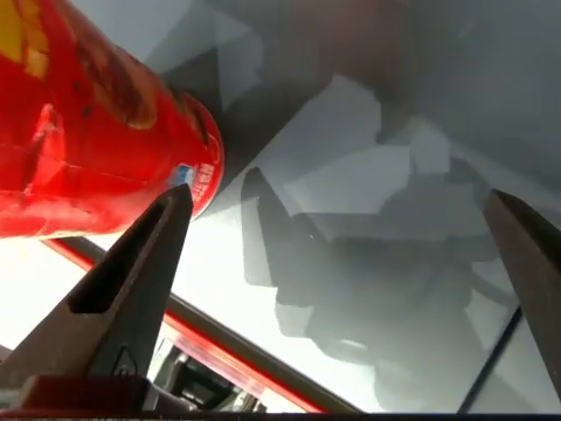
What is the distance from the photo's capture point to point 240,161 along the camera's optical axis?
0.606 feet

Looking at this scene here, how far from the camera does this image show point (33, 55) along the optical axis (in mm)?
79

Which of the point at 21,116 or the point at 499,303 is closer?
the point at 21,116

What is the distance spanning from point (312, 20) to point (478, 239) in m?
0.130

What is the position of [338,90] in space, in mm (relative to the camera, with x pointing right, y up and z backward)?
(28, 57, -181)

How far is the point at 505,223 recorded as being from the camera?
105 millimetres

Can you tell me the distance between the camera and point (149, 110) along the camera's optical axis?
11.9cm

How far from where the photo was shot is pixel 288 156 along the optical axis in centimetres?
18.1

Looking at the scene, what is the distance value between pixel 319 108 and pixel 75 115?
0.115 meters

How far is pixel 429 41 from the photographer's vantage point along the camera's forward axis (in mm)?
176

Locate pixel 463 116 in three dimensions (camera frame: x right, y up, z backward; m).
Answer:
(0.085, 0.044, -0.170)

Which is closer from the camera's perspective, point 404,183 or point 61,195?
point 61,195

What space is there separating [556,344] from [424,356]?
0.282ft

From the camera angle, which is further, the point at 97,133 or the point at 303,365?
the point at 303,365

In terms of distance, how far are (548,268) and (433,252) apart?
83mm

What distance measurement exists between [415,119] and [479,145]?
0.103ft

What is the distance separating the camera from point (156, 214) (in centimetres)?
10.8

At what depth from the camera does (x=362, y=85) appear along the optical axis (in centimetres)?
17.9

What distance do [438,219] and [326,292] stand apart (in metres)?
0.061

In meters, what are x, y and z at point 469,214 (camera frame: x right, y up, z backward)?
(0.085, -0.002, -0.165)

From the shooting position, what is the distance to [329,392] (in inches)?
6.67
